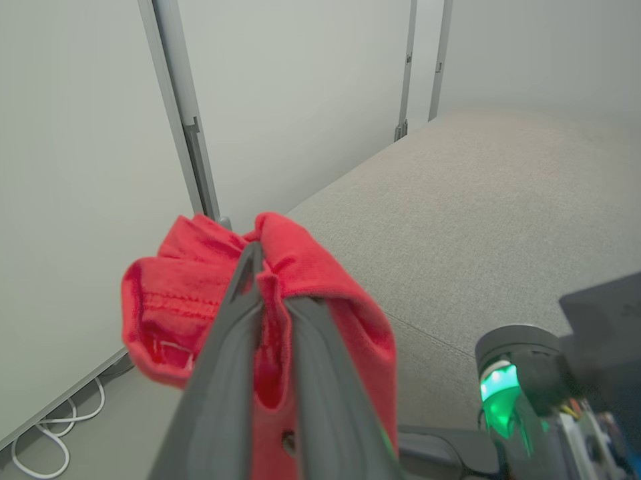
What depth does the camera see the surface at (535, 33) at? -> around 105.5 centimeters
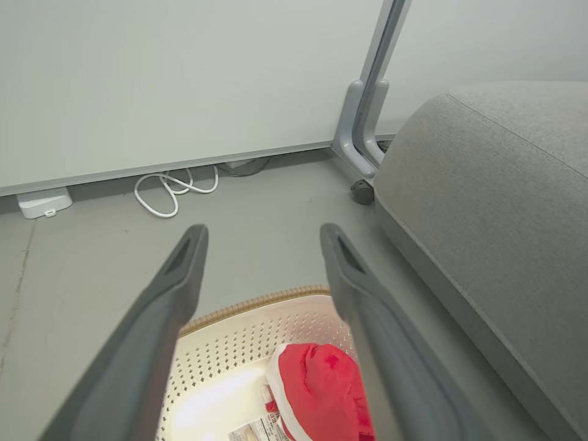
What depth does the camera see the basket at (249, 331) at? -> around 39.0 centimeters
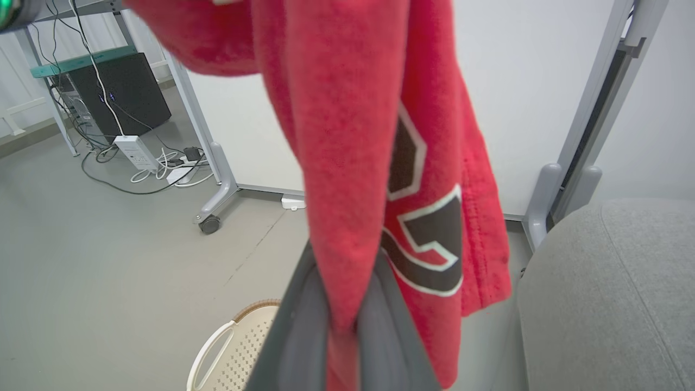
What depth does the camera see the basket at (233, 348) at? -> around 44.6 centimeters
